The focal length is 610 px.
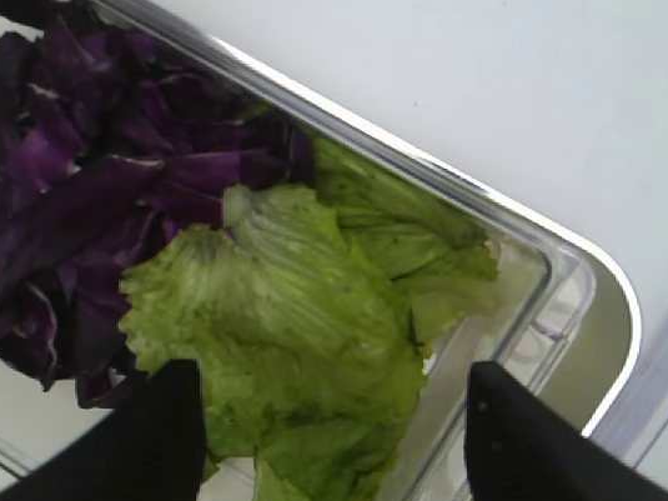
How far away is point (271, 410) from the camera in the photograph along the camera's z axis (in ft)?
0.613

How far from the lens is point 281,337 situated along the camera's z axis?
0.575ft

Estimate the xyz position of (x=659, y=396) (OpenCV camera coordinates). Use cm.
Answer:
(10.6, 4.7, 20.0)

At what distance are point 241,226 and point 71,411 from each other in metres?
0.116

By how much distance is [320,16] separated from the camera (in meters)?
0.205

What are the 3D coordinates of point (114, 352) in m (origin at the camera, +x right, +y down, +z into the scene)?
(-0.075, 0.035, 0.211)

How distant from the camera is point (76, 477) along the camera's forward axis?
3.06 inches

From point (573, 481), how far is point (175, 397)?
6.1cm

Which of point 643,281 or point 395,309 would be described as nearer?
point 395,309

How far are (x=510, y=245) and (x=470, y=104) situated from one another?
0.057 m

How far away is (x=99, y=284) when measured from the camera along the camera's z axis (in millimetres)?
204

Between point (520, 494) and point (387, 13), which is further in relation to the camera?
point (387, 13)

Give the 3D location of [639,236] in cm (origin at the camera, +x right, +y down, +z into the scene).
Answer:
(9.8, -0.4, 19.6)

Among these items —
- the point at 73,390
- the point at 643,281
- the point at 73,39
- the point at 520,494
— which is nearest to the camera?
the point at 520,494

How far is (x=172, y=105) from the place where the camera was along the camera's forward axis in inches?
7.30

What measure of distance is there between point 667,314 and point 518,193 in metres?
0.060

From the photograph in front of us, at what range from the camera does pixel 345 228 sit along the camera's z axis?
7.36 inches

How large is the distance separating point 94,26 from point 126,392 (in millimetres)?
120

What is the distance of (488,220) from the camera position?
6.63 inches

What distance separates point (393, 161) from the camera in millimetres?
179

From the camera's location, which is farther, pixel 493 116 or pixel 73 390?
pixel 73 390

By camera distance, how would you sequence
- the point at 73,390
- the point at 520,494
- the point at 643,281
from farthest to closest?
the point at 73,390, the point at 643,281, the point at 520,494
